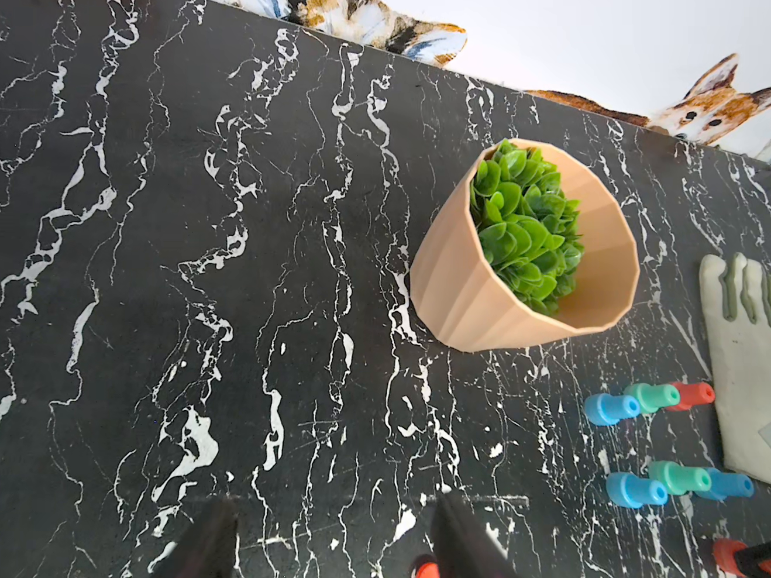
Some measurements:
- A gripper heading camera-left to come level with the potted plant located at (512,283) halts here. Which error is this, overshot or stopped short?
- overshot
- Compared with panning right, does panning the camera left carry less or more chance of the red cap located at (696,393) blocking the middle of the view?
- less
- Which side of the red cap located at (696,393) do I nudge, right or left, so it ends up closer to the middle of the image?
- right
- In the camera view, is neither 'the gripper is right of the potted plant located at (512,283)' nor 'the potted plant located at (512,283) is left of the gripper' false?
- no
